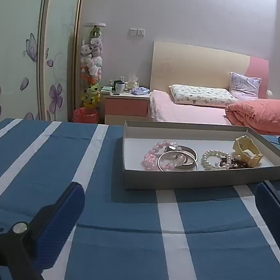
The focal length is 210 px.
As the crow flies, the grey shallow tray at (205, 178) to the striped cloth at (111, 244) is 17 cm.
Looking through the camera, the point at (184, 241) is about 22 cm away.
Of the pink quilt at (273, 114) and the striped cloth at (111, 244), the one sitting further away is the pink quilt.
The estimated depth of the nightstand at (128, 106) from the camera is 205 cm.
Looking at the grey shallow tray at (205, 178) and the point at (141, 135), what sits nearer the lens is the grey shallow tray at (205, 178).
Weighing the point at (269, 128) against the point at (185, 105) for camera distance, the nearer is the point at (269, 128).
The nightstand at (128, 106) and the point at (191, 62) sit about 87 cm from each other.
